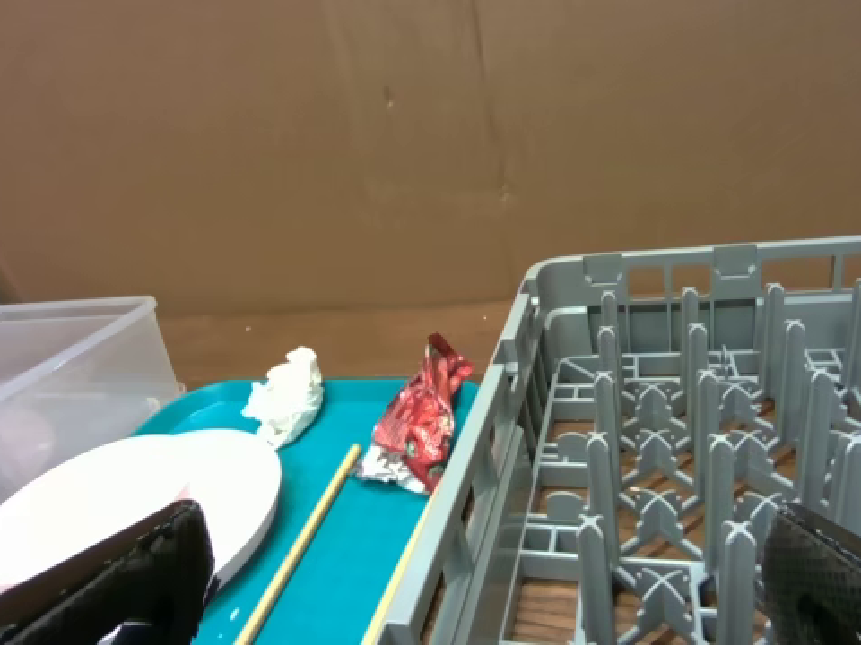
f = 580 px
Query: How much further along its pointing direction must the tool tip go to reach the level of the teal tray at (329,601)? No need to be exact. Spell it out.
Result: one hundred fifty-one millimetres
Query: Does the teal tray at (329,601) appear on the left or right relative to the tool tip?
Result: left
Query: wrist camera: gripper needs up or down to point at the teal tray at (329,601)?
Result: down
